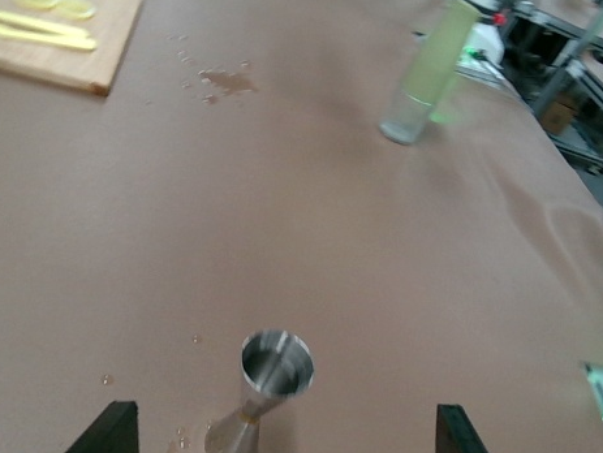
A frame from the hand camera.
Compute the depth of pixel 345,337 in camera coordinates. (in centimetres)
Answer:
Its depth is about 49.6cm.
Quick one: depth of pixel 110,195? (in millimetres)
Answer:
523mm, roughly.
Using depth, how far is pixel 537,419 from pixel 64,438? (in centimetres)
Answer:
About 43.3cm, straight-line.
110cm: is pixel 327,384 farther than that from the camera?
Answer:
No.
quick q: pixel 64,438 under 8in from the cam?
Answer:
No.
